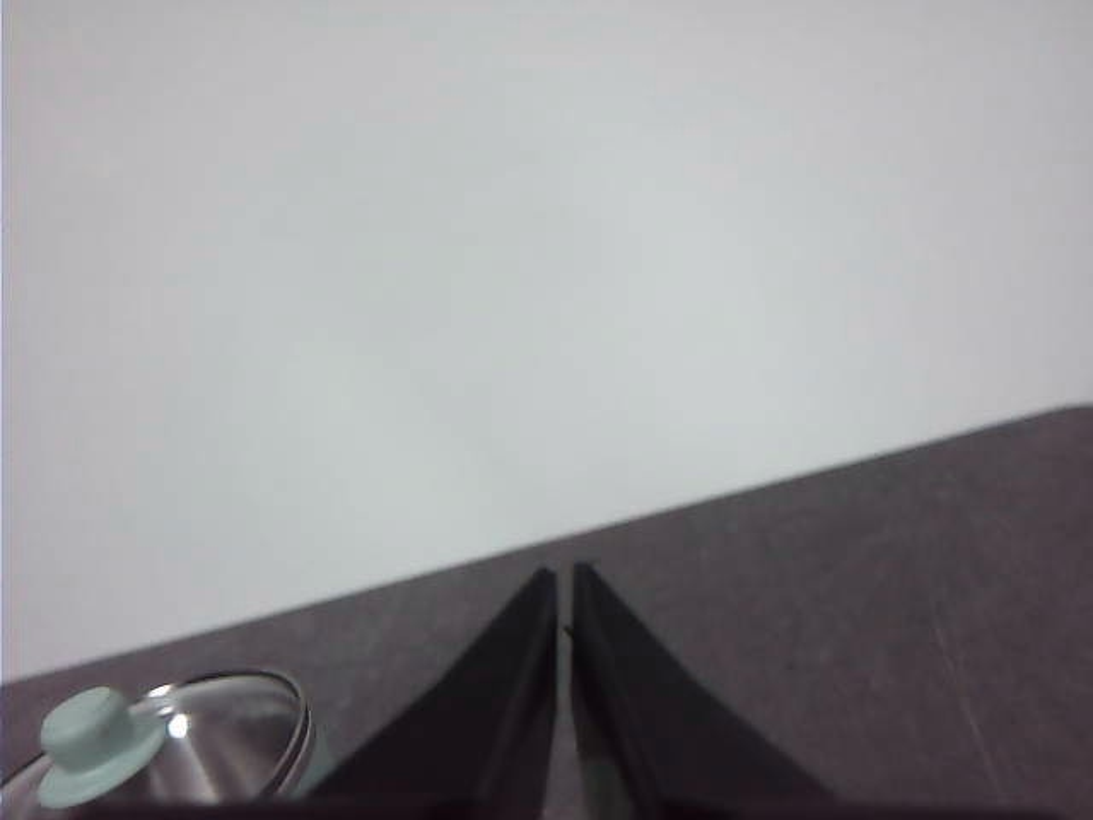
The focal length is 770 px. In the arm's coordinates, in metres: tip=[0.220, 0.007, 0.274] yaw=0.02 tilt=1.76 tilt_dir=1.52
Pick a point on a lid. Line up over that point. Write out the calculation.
Lid: at (173, 743)
Where the gripper would land: below the picture
Gap right in the picture ≈ -0.208 m
Gap up in the picture ≈ 0.192 m
Picture right, in the arm's axes = (cos(yaw), sin(yaw)) = (cos(0.02), sin(0.02)) = (1.000, 0.020)
Picture up, in the arm's axes = (-sin(yaw), cos(yaw)) = (-0.020, 1.000)
Move = gap right · picture right + gap up · picture up = -0.208 · (1.000, 0.020) + 0.192 · (-0.020, 1.000) = (-0.212, 0.188) m
Target = tip + move = (0.220, 0.007) + (-0.212, 0.188) = (0.008, 0.195) m
Distance to move = √((-0.212)² + 0.188²) = 0.283 m
Lined up before moving (within 0.02 m)? 0.283 ≥ 0.02, so no
